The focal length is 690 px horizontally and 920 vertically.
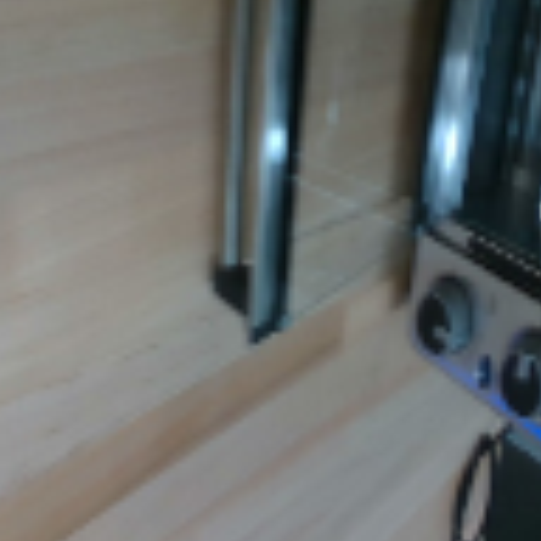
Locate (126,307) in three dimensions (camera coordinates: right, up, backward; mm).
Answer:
(-76, -15, -368)

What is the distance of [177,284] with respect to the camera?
0.39m

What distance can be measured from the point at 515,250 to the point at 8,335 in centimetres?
33.5

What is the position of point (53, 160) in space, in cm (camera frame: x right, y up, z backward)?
(-9.8, 3.7, -32.0)

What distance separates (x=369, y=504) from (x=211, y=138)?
1.100 ft

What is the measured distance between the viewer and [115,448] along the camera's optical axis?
385mm

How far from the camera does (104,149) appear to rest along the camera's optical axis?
33.6 cm

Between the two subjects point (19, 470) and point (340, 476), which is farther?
point (340, 476)

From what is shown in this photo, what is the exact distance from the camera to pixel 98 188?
33.9cm

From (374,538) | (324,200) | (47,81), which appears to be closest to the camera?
(47,81)

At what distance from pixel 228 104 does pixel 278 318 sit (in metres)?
0.09

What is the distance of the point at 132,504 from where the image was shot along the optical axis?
40.5 centimetres

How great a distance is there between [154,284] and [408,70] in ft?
0.71

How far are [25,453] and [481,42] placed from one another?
14.10 inches

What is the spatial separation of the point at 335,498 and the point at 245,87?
29.8cm

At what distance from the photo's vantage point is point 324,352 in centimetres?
50.2

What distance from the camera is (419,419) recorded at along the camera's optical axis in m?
0.64

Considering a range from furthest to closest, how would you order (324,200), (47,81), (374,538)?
(374,538) > (324,200) > (47,81)

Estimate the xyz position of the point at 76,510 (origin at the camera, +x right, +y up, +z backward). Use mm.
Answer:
(-105, -97, -377)

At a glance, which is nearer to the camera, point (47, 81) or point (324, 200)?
point (47, 81)

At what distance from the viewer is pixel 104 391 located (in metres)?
0.37

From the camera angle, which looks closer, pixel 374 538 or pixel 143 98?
pixel 143 98

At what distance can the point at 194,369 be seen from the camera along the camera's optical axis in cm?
41.3
